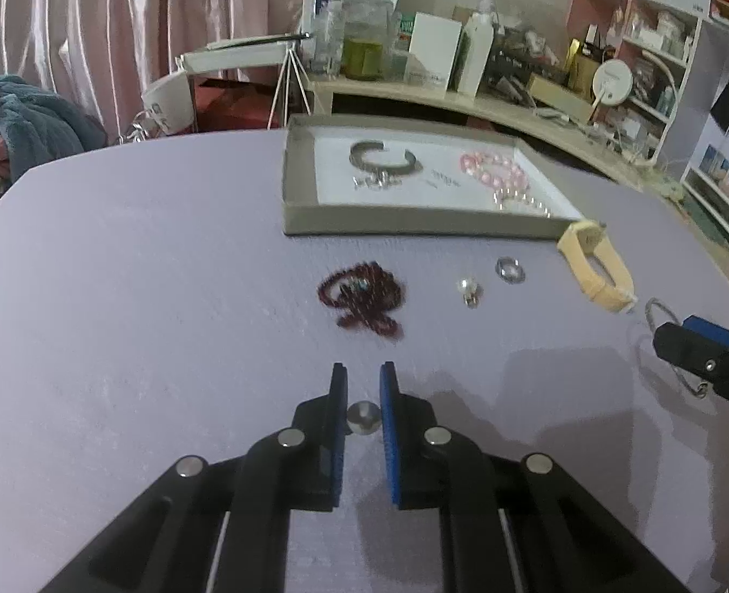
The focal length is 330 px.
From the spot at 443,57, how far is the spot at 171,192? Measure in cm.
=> 68.1cm
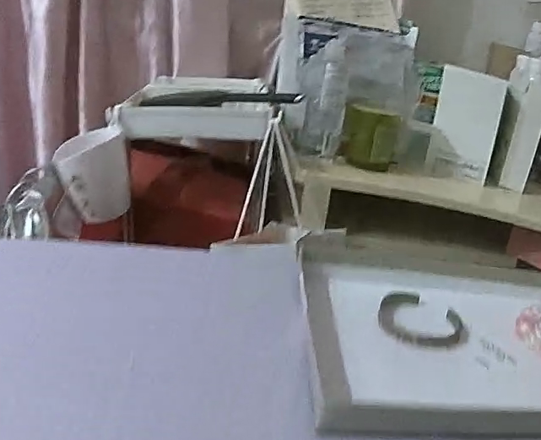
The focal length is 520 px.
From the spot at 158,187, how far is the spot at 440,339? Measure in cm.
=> 51.4cm
